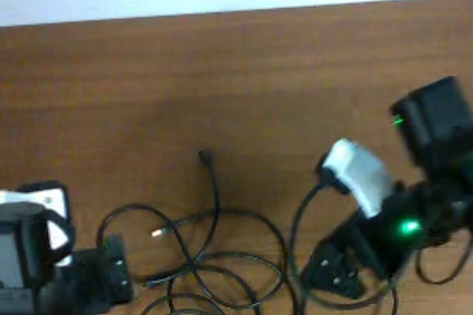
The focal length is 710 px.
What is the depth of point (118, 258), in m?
0.687
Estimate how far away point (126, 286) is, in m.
0.691
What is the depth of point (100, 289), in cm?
66.8
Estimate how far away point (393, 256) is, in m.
0.666
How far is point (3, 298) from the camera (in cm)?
53.3
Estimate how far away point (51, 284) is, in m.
0.611
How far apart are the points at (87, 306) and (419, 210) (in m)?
0.323
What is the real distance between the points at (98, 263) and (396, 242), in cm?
27.8
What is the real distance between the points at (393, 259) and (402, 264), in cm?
1.3
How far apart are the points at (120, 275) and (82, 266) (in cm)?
4.1
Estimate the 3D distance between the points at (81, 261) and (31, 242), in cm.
11.3
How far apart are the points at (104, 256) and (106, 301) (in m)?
0.045
